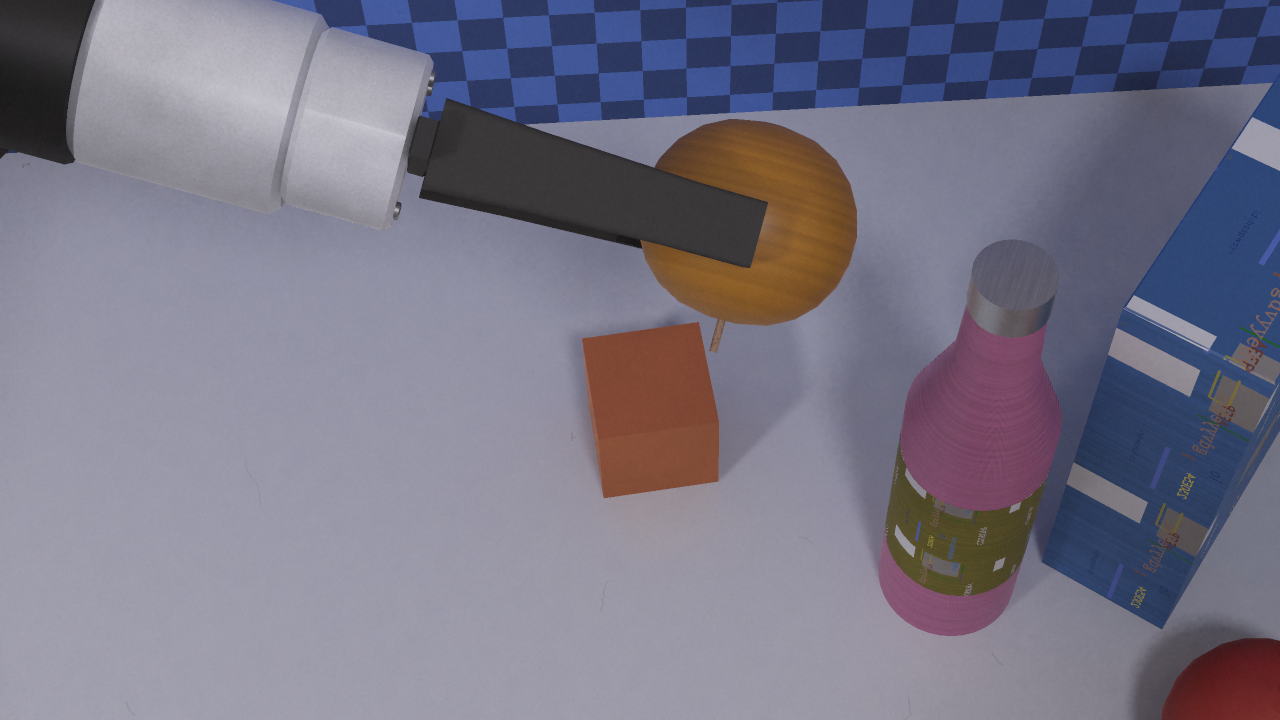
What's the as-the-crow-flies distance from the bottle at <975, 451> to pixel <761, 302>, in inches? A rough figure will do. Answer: ~7 in
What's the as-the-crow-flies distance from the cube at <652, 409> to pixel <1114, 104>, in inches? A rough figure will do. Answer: ~13 in
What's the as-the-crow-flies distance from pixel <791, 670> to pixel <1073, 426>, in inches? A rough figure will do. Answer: ~7 in
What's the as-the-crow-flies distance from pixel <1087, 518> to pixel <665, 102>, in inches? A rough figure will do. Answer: ~13 in
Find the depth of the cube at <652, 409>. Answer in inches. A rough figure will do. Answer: ~34 in
